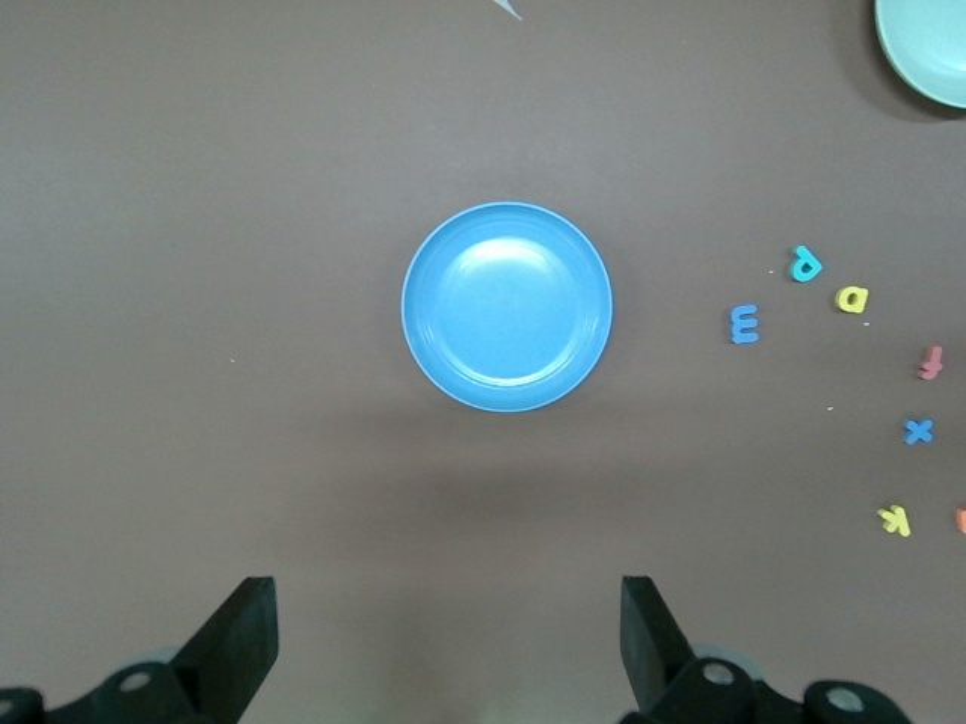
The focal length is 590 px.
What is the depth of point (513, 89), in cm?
53.9
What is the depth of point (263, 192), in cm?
56.2
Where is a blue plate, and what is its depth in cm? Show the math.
Pixel: (507, 306)
Edges: (402, 307), (612, 307)
Size in pixels = 612 - 402 = 210 px
Real size ~ 19.6 cm
Distance = focal length * real size / size in pixels = 590 * 19.6 / 210 = 55.1 cm
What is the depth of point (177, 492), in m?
0.619
